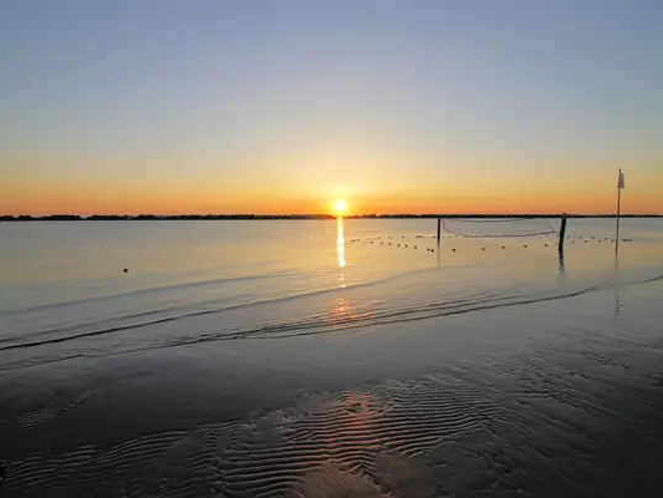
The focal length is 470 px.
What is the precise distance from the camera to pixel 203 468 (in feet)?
17.0

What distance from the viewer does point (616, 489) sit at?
460 centimetres

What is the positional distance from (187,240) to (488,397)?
55.4m

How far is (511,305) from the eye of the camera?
14764 millimetres

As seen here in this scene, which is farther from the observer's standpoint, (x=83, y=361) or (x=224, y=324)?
(x=224, y=324)

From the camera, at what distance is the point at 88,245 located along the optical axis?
4750cm

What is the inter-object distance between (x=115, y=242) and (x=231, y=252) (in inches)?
885

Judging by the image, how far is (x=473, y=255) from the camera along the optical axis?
33.9 m

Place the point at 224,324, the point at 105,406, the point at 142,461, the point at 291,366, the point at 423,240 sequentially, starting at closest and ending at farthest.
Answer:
the point at 142,461 → the point at 105,406 → the point at 291,366 → the point at 224,324 → the point at 423,240

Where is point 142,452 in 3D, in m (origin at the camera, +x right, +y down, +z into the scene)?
(-2.27, 2.44, 5.59)

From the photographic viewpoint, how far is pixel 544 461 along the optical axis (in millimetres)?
5186

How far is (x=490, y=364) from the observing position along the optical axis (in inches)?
346

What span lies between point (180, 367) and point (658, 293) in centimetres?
1619

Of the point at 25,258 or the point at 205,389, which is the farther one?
the point at 25,258

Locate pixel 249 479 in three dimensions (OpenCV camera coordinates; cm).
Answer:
(-87, 245, 495)

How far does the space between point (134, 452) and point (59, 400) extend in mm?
2641

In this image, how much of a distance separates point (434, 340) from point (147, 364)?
20.3 feet

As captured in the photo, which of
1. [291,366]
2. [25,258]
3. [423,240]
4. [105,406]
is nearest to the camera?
[105,406]

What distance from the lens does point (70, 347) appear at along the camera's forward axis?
1069 centimetres

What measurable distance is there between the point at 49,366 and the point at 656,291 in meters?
18.7

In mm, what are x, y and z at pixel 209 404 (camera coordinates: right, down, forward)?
(-1864, 2371, 7126)

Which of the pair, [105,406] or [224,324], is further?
[224,324]

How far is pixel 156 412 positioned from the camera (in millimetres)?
6828
